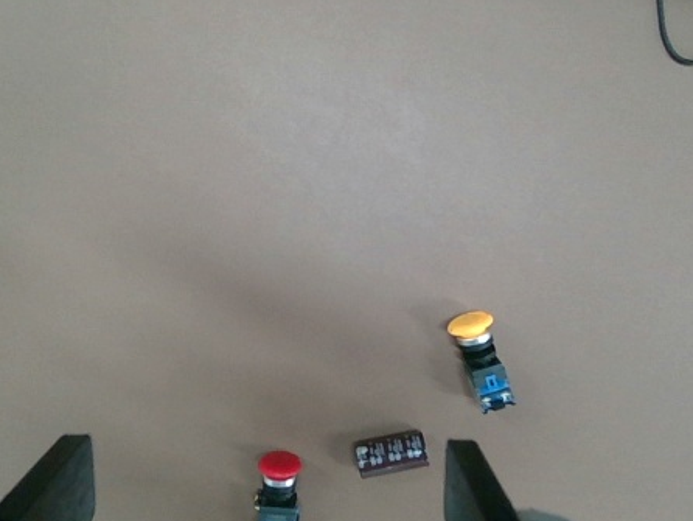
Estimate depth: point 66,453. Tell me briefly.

Roughly 13.6 centimetres from the viewpoint.

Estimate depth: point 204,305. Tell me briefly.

Roughly 54.2 centimetres from the viewpoint.

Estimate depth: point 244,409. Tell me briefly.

Roughly 55.3 centimetres from the viewpoint.

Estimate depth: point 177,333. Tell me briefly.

Roughly 54.5 centimetres from the viewpoint.

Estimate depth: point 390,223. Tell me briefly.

Roughly 53.4 centimetres from the viewpoint.

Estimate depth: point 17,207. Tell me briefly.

Roughly 53.3 centimetres from the viewpoint.

